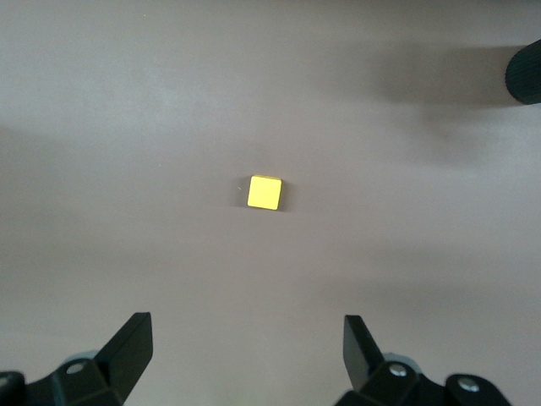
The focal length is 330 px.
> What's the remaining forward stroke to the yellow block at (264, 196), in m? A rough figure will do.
0.38m
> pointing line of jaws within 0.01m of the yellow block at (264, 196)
No
